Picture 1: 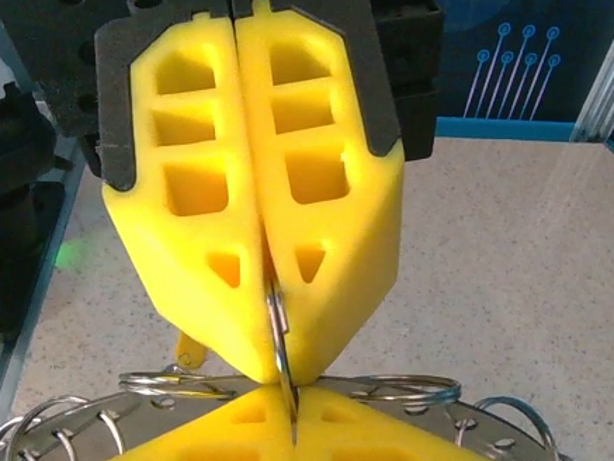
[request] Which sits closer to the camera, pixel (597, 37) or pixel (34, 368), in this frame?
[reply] pixel (34, 368)
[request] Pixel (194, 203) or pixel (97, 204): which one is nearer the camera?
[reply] pixel (194, 203)
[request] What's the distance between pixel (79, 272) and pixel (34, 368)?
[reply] approx. 10.1 cm
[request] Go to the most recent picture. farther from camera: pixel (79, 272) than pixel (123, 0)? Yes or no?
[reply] yes
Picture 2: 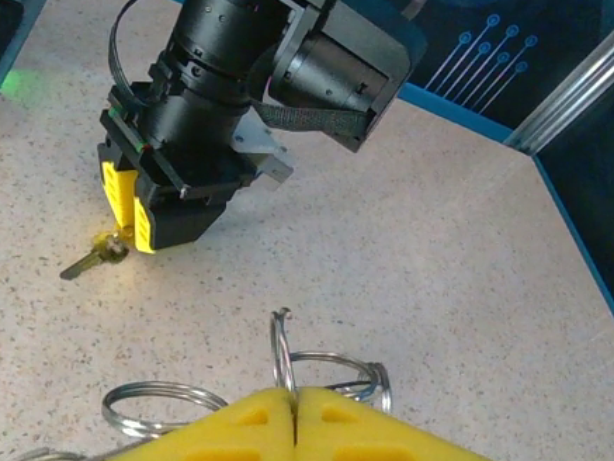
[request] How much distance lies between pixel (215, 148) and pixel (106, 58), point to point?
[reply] approx. 25.0 cm
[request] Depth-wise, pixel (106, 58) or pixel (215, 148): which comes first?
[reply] pixel (215, 148)
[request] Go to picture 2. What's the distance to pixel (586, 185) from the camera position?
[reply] approx. 82.4 cm
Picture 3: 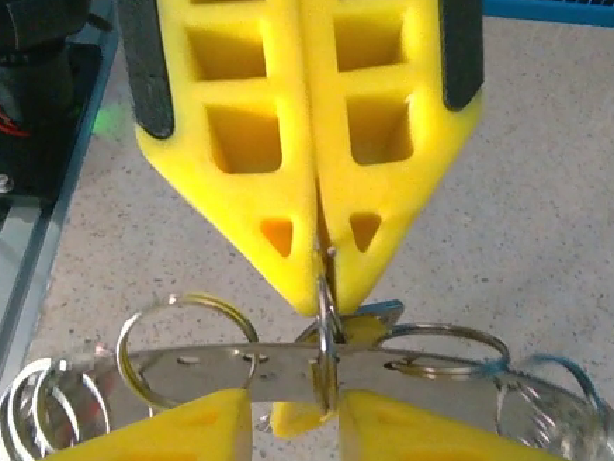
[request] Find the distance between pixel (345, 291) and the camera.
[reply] approx. 8.8 cm
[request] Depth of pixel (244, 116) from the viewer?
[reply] approx. 8.0 cm
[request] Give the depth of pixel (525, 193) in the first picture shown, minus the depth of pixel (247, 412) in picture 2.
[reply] 58.9 cm
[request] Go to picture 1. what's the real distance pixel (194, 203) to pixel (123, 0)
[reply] approx. 5.3 cm
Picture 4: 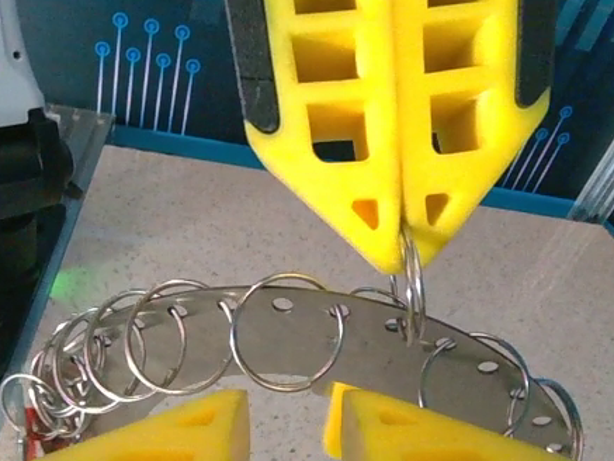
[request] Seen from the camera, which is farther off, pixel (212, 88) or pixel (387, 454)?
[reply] pixel (212, 88)
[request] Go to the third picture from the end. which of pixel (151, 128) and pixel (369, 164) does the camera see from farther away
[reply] pixel (369, 164)
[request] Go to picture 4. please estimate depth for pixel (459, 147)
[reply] approx. 10.3 cm
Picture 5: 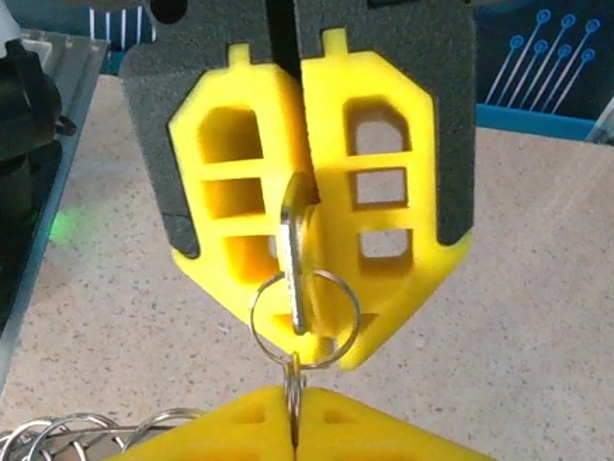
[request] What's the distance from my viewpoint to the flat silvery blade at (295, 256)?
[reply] approx. 8.5 cm
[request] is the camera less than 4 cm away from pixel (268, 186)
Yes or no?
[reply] no
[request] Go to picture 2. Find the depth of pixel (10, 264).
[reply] approx. 33.7 cm
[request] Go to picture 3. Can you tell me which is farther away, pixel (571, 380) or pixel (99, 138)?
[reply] pixel (99, 138)
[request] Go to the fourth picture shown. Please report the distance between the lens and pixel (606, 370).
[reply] approx. 55.3 cm
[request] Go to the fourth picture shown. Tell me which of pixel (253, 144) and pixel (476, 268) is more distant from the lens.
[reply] pixel (476, 268)
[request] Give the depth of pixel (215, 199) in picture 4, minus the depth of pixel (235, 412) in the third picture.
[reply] 53.4 cm
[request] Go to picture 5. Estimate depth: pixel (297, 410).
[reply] approx. 8.1 cm
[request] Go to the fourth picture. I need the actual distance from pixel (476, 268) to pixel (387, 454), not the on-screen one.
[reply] approx. 59.8 cm
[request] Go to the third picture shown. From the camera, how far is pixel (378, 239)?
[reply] approx. 8.6 cm
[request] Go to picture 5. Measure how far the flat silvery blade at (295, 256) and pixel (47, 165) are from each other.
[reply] approx. 45.2 cm
